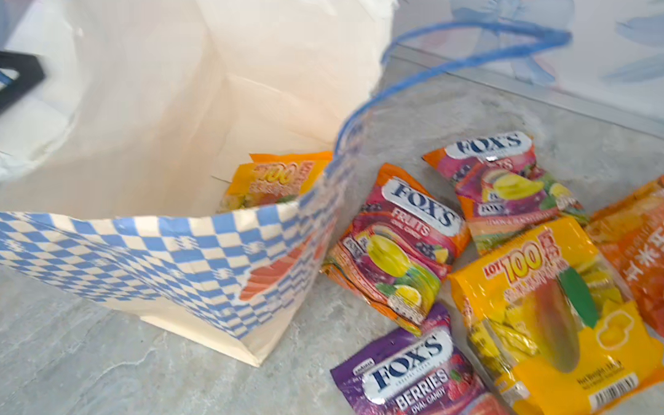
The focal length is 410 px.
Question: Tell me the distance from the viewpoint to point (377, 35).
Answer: 0.275 m

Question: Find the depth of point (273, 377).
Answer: 0.429 m

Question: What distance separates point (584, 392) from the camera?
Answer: 0.348 m

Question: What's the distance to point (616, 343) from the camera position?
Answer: 0.362 m

